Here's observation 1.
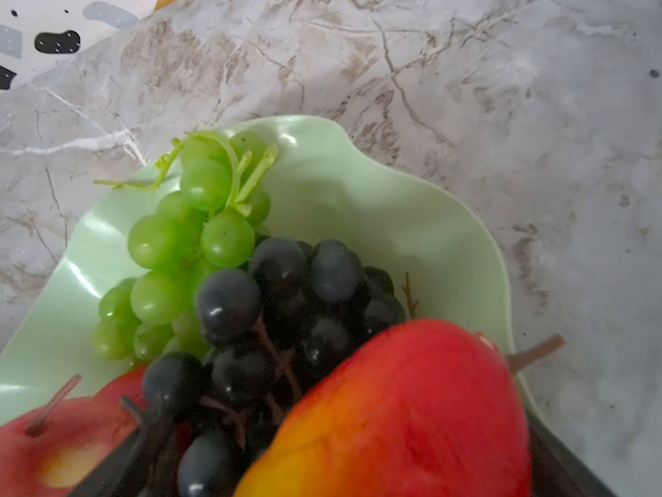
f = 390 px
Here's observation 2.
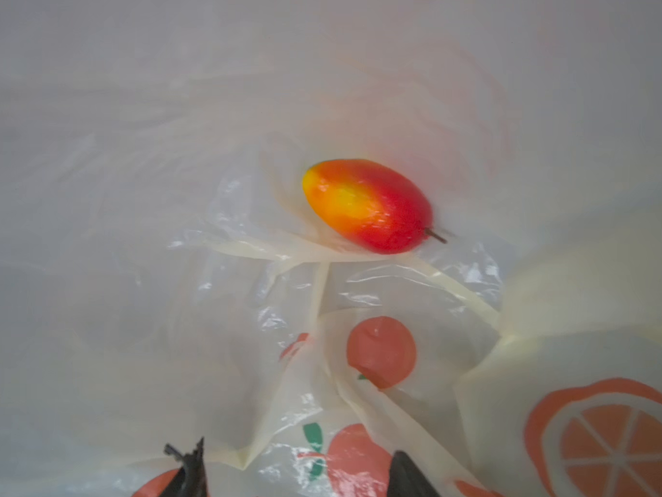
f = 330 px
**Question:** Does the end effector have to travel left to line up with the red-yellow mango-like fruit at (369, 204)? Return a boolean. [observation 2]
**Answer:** false

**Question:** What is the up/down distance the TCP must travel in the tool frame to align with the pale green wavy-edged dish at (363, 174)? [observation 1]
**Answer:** Estimate: 1.4 in up.

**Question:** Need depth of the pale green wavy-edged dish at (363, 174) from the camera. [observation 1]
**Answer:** Somewhere near 5.4 in.

